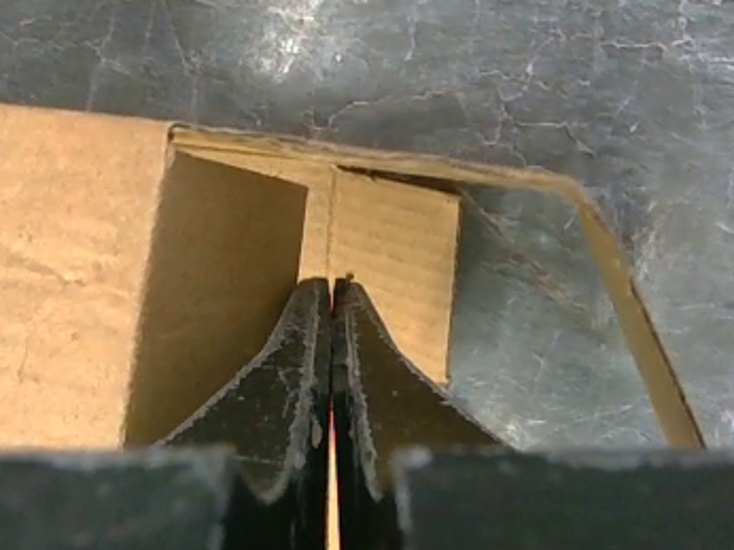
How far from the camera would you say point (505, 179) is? 0.191 m
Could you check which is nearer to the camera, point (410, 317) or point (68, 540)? Point (68, 540)
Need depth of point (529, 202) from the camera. 0.191 m
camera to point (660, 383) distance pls 0.195 m
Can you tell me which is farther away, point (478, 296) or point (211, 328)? Point (478, 296)
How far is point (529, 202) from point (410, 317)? 0.038 m
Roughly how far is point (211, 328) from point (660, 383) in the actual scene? 0.116 m
